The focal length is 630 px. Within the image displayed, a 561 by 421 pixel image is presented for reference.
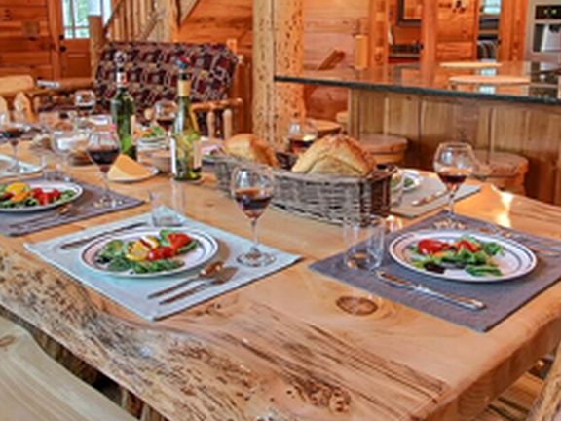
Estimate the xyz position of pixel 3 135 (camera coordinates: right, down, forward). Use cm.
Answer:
(-92, -25, 205)

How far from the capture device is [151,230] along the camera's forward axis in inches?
52.0

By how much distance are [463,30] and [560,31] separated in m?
1.38

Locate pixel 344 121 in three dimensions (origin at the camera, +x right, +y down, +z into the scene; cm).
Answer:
(38, -55, 383)

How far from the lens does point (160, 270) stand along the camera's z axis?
1120mm

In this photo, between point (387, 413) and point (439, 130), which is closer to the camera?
point (387, 413)

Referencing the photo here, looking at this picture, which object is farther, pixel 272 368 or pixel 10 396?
pixel 10 396

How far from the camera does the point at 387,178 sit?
1.32 metres

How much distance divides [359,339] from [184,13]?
4780 mm

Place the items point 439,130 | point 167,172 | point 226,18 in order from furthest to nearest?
point 226,18, point 439,130, point 167,172

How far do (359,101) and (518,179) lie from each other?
995 mm

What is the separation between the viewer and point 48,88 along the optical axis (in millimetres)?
4858

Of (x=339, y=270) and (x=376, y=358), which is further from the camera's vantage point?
(x=339, y=270)

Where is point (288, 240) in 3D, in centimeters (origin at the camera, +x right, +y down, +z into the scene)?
(2, 6, 133)

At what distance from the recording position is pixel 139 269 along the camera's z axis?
112 centimetres

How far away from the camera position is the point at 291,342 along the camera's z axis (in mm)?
937

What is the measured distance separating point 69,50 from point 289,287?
22.9ft

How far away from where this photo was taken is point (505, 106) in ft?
9.11

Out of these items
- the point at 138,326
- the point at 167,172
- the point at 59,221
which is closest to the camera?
the point at 138,326

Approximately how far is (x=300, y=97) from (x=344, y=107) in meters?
1.53

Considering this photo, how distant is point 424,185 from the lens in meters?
1.70

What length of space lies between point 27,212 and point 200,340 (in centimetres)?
71

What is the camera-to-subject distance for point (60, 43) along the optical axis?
7163 mm
